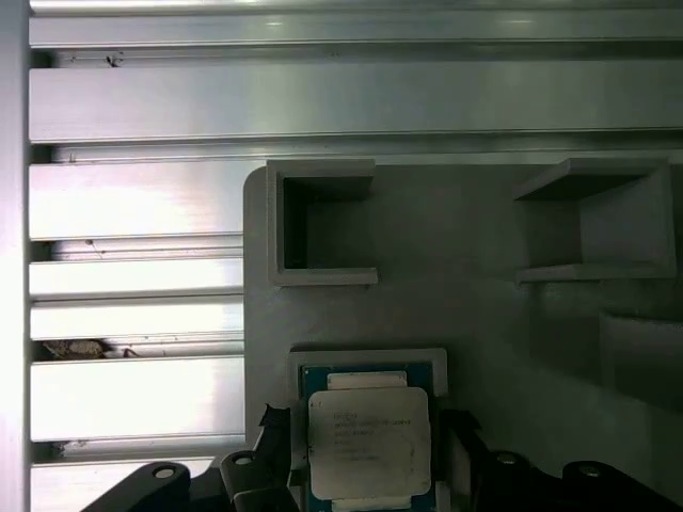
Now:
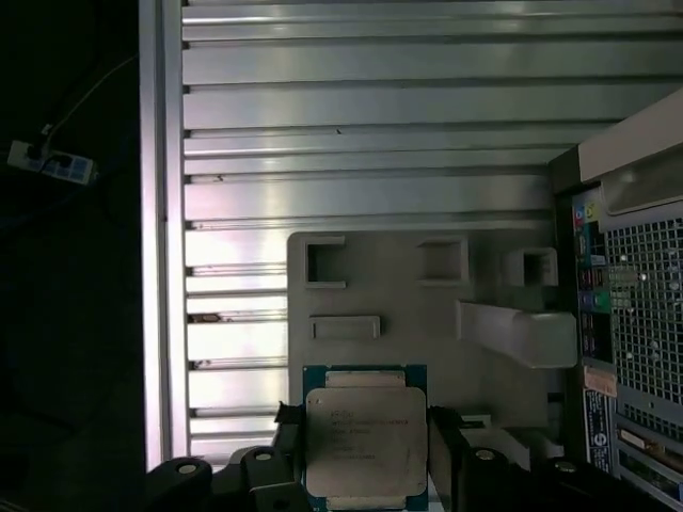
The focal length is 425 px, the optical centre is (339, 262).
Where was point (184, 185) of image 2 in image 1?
[29, 69]
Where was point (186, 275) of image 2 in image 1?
[31, 259]
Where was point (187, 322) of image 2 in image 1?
[31, 358]
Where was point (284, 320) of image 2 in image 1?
[237, 353]
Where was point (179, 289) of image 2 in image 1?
[15, 286]
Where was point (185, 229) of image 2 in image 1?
[30, 161]
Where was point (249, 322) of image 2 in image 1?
[167, 357]
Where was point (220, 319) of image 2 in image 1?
[108, 350]
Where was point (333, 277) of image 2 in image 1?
[342, 260]
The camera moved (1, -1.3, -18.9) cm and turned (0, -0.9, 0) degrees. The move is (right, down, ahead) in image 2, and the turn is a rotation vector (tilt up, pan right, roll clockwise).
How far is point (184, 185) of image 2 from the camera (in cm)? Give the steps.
Same point in image 1: (29, 69)
Lens distortion: small
Corrected for the turn = (29, 69) rotated by (0, 0.9, 0) degrees = (39, 71)
Disparity in x = 39 − 184 = -145 px
Pixels from centre = 39 − 339 = -300 px
Depth = (focal length × move right − pixels from centre × move ahead) ÷ disparity = (425 × 1 − (-300) × (-18.9)) ÷ (-145) = (425 − 5670) ÷ (-145) = -5245 ÷ (-145) = 36.2 cm
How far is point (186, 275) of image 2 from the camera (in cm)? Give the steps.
Same point in image 1: (31, 259)
Lens distortion: small
Corrected for the turn = (31, 259) rotated by (0, 0.9, 0) degrees = (41, 259)
Disparity in x = 41 − 186 = -145 px
Pixels from centre = 41 − 339 = -298 px
Depth = (focal length × move right − pixels from centre × move ahead) ÷ disparity = (425 × 1 − (-298) × (-18.9)) ÷ (-145) = (425 − 5632.2) ÷ (-145) = -5207.2 ÷ (-145) = 35.9 cm
